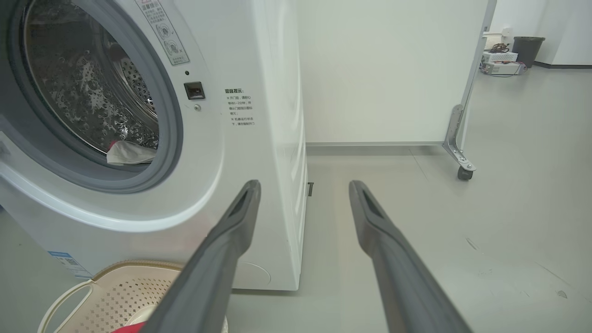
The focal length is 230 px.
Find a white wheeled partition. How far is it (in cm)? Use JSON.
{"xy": [458, 157], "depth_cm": 81.0}
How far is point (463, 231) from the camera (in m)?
0.602
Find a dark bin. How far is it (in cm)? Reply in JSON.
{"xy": [527, 48], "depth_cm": 198.8}
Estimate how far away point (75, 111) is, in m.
0.450
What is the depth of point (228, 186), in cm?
32.0
